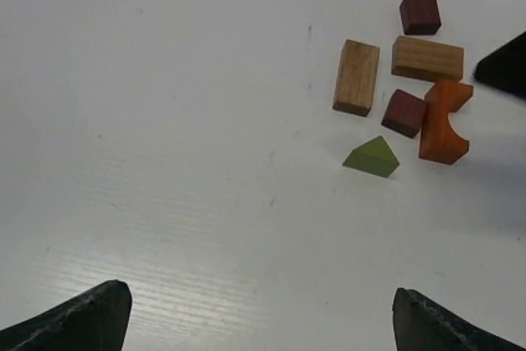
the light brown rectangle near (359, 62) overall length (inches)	2.4
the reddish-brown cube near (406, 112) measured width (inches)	1.2
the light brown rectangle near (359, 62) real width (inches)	1.2
